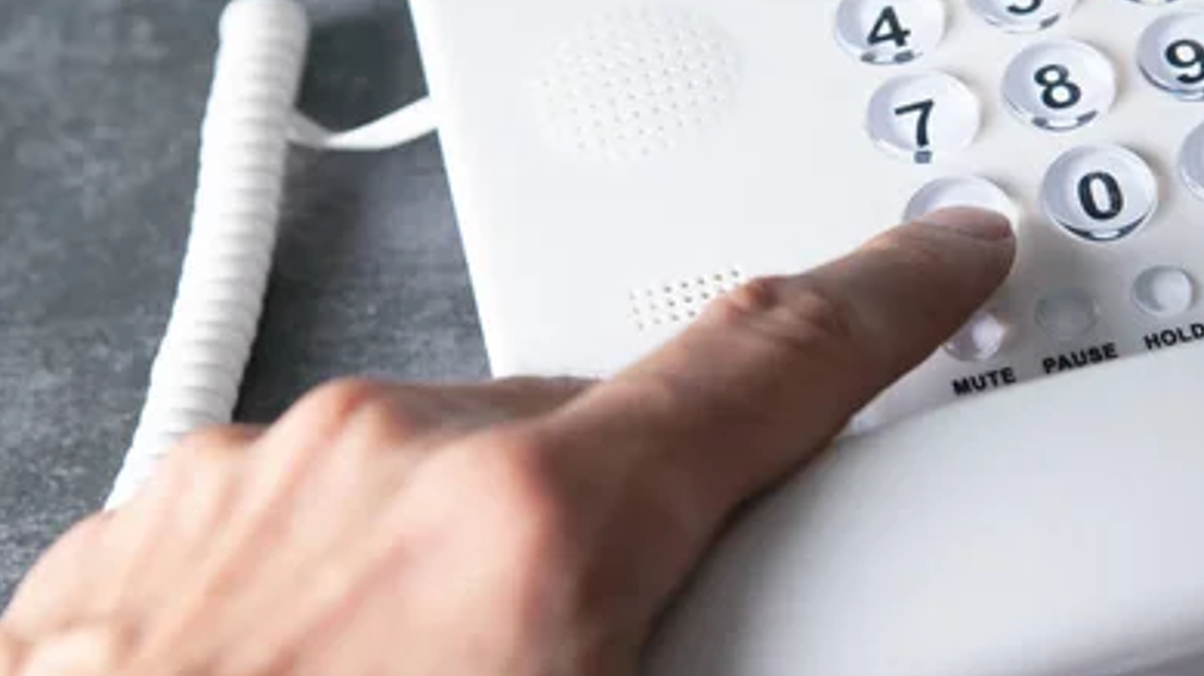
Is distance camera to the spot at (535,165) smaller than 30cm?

no

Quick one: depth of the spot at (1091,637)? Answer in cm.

roughly 42.0cm

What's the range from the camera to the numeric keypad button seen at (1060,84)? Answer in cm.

roughly 51.6cm

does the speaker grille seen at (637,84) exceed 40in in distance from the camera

no

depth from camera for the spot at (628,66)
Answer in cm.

roughly 52.3cm

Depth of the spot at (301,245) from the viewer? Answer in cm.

roughly 57.8cm

